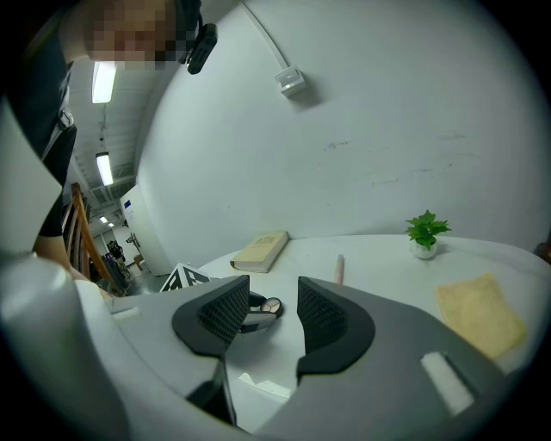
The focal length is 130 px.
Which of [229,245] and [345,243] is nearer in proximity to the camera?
[345,243]

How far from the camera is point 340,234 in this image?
46.3cm

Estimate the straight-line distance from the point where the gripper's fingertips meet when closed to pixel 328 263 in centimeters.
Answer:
29.7

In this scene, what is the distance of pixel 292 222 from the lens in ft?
1.783

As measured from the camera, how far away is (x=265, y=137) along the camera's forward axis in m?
0.455

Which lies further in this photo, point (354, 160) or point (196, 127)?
point (196, 127)

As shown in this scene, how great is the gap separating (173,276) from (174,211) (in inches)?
50.61

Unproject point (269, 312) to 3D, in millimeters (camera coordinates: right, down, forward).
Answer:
(-12, 192, 227)

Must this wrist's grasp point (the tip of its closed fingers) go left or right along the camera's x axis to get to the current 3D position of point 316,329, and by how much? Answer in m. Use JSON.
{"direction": "right", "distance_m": 0.034}

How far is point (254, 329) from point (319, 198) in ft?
1.396

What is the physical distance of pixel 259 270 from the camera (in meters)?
0.406

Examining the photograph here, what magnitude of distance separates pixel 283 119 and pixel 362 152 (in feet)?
0.947

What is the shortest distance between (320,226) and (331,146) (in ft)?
0.953

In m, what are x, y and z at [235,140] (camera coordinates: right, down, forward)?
(-0.180, -0.338, 0.517)

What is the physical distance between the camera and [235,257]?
0.472 meters

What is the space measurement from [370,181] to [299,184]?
9.65 inches

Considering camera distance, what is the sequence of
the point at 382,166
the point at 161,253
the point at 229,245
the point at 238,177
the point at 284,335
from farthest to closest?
the point at 161,253 → the point at 229,245 → the point at 238,177 → the point at 382,166 → the point at 284,335

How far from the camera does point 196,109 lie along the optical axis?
547 millimetres

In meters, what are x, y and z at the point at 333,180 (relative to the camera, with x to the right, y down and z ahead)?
(0.194, -0.123, 0.409)

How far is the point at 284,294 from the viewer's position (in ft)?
0.965

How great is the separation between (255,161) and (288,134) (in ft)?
0.575

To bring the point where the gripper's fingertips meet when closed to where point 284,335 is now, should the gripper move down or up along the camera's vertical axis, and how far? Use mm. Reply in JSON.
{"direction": "down", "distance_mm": 169}

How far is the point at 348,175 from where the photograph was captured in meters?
0.381

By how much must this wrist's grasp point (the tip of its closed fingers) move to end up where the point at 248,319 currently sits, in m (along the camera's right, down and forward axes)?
(-0.040, 0.121, 0.079)

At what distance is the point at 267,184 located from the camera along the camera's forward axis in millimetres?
529

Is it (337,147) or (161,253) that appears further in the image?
(161,253)

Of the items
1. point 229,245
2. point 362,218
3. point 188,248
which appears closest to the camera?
point 362,218
